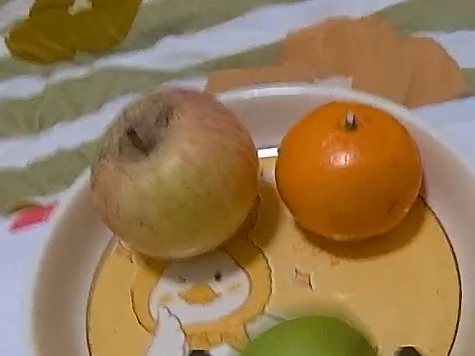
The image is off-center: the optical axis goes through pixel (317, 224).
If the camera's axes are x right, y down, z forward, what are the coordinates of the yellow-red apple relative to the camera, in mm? (-47, -25, 195)
